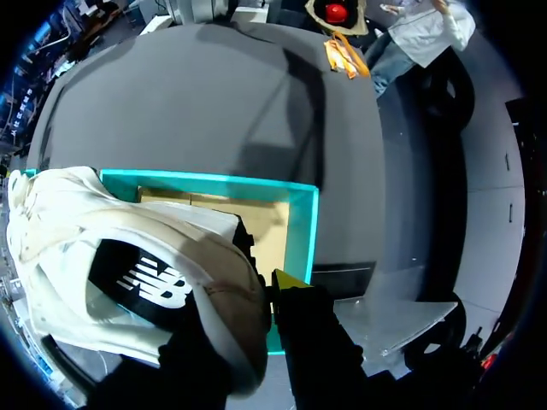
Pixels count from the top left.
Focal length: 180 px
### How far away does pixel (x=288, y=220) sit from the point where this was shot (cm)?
Roughly 39.4 centimeters

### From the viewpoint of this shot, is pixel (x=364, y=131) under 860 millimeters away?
Yes

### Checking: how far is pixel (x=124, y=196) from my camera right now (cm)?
Roughly 30.1 centimeters

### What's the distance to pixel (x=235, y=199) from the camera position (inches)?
Roughly 15.0 inches

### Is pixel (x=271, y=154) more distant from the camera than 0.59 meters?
No

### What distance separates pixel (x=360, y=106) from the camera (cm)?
Roughly 43.8 centimeters

